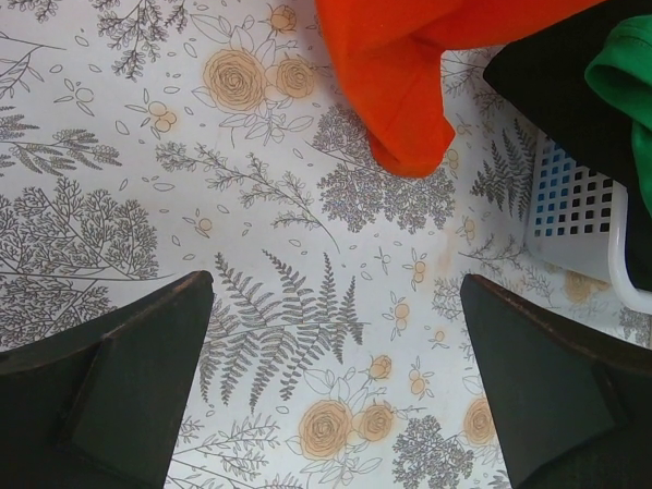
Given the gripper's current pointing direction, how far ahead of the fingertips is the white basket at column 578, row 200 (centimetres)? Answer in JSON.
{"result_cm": 14.5}

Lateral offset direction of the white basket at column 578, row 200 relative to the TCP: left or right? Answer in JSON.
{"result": "right"}

